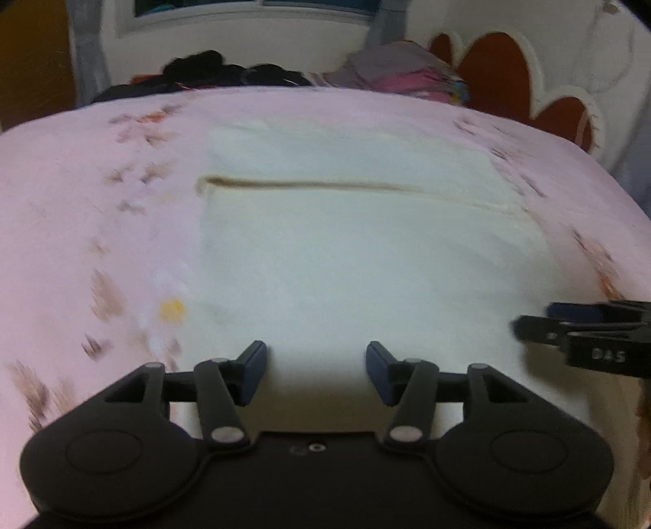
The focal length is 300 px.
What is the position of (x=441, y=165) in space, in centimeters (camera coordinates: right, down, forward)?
(16.5, -14.8, 36.2)

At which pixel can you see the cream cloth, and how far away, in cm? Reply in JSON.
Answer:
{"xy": [346, 252], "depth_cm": 23.6}

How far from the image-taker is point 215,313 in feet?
0.619

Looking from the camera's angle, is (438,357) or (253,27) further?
(253,27)

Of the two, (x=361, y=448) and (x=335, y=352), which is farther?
(x=335, y=352)

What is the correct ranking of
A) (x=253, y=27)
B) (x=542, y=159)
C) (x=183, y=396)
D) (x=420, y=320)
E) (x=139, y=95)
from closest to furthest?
1. (x=183, y=396)
2. (x=420, y=320)
3. (x=542, y=159)
4. (x=139, y=95)
5. (x=253, y=27)

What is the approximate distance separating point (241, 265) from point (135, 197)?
15.0cm

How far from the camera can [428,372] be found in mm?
98

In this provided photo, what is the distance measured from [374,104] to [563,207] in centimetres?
38.8

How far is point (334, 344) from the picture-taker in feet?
0.607

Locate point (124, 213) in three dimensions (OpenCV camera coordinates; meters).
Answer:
(-0.182, -0.059, 0.241)

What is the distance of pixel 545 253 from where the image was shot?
279 millimetres

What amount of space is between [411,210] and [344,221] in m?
0.077

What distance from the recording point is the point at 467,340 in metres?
0.196

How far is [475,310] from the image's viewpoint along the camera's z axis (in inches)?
8.43

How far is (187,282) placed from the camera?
20.2cm

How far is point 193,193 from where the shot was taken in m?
0.266

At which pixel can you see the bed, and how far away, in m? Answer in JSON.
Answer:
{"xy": [81, 195], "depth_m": 0.252}

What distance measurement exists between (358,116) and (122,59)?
74.73 inches
